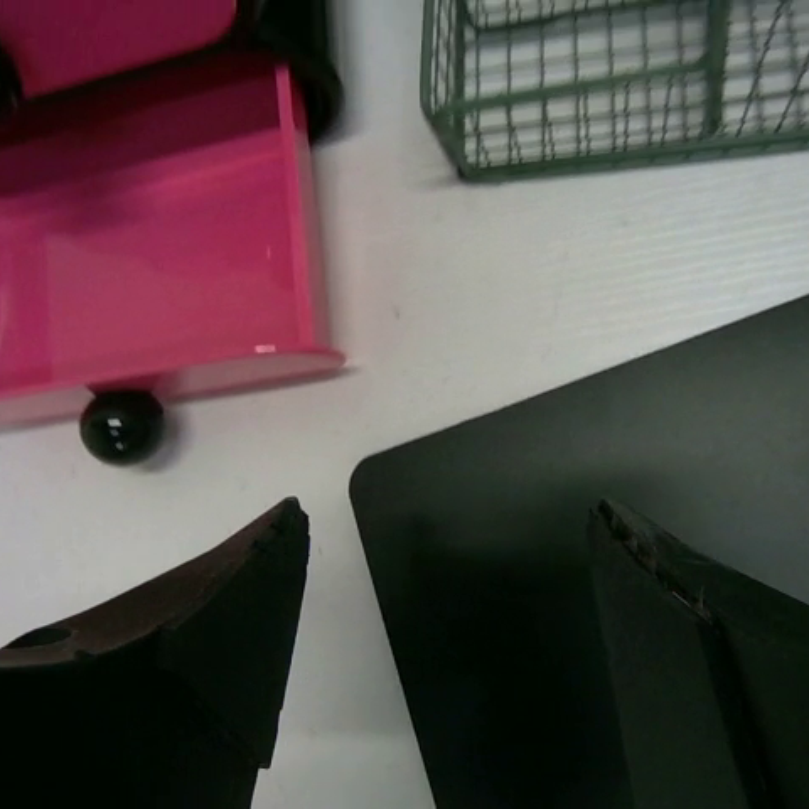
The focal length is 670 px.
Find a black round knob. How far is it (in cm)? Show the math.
Position in the image: (120, 427)
Endpoints: (123, 390), (123, 464)
Apparent size = 464 − 390 = 74 px
Physical size ≈ 2.7 cm
Depth = focal length × physical size ÷ apparent size = 670 × 2.7 ÷ 74 = 24.4 cm
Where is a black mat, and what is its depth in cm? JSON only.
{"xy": [700, 489], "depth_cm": 21.5}
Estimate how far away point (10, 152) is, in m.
0.280
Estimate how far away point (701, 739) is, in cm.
8.2
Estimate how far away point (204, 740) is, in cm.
8.6
